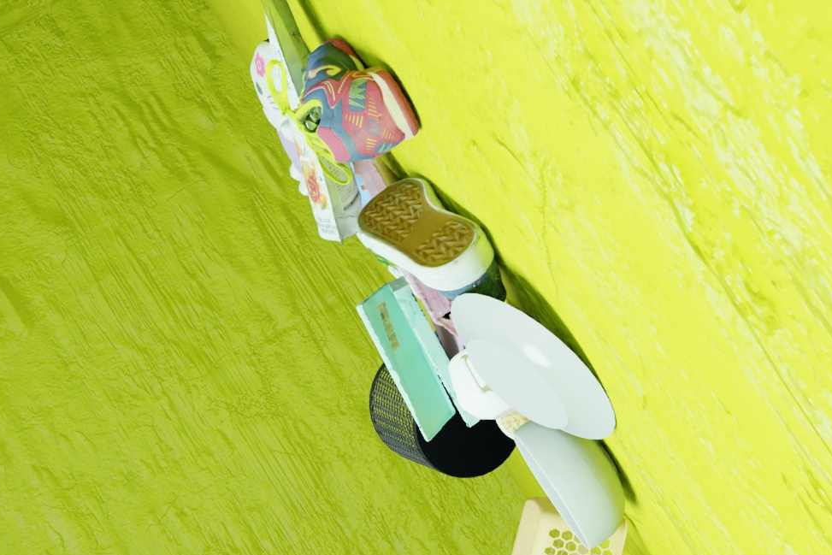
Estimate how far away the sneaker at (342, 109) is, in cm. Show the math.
Edge pixels: (315, 49), (380, 156)
True span across the line of sight ≈ 11.3 cm
Span in pixels = √((380 - 315)² + (156 - 49)²) = 125 px
Focal length ≈ 780 px
Depth = focal length · true span / span in pixels = 780 · 11.3 / 125 = 70.5 cm
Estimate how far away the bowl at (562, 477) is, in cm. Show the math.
Edge pixels: (527, 422), (607, 539)
True span across the line of sight ≈ 13.9 cm
Span in pixels = √((607 - 527)² + (539 - 422)²) = 142 px
Depth = focal length · true span / span in pixels = 780 · 13.9 / 142 = 76.4 cm
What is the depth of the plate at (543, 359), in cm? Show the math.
Edge pixels: (454, 300), (604, 438)
True span across the line of sight ≈ 17.2 cm
Span in pixels = √((604 - 454)² + (438 - 300)²) = 204 px
Depth = focal length · true span / span in pixels = 780 · 17.2 / 204 = 65.8 cm
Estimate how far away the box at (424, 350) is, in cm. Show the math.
Edge pixels: (393, 280), (469, 427)
True span across the line of sight ≈ 19.3 cm
Span in pixels = √((469 - 393)² + (427 - 280)²) = 165 px
Depth = focal length · true span / span in pixels = 780 · 19.3 / 165 = 91.2 cm
